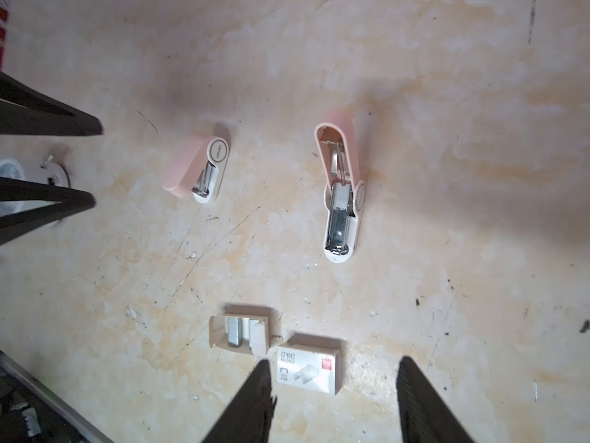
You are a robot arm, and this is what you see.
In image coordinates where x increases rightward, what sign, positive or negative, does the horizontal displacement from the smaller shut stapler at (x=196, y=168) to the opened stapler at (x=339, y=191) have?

positive

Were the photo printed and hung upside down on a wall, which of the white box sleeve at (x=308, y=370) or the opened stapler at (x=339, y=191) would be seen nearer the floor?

the opened stapler

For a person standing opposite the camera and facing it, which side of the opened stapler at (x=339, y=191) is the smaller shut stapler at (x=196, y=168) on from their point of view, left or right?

right

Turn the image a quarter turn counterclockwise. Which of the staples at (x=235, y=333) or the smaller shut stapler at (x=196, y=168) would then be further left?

the smaller shut stapler

